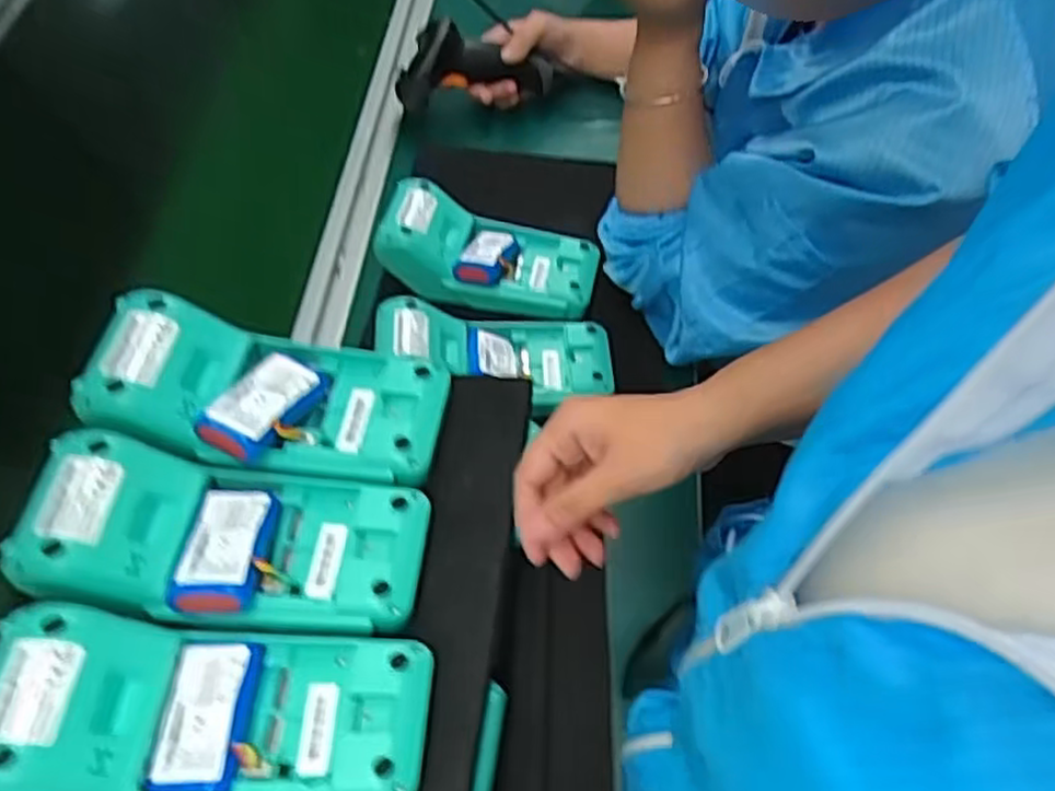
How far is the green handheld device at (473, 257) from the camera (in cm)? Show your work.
Opposite edges: (378, 223), (590, 303)
Real span ≈ 19.1 cm
Span in pixels = √((590 − 378)² + (303 − 223)²) = 227 px
Focal length ≈ 800 px
Distance from the camera = focal length × real span ÷ span in pixels = 800 × 19.1 ÷ 227 = 67.3 cm
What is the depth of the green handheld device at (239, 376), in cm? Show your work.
Opposite edges: (91, 353), (435, 448)
Real span ≈ 19.4 cm
Span in pixels = √((435 − 91)² + (448 − 353)²) = 357 px
Distance from the camera = focal length × real span ÷ span in pixels = 800 × 19.4 ÷ 357 = 43.5 cm
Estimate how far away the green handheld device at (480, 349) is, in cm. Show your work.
Opposite edges: (373, 343), (613, 377)
Real span ≈ 18.8 cm
Span in pixels = √((613 − 373)² + (377 − 343)²) = 242 px
Distance from the camera = focal length × real span ÷ span in pixels = 800 × 18.8 ÷ 242 = 62.1 cm
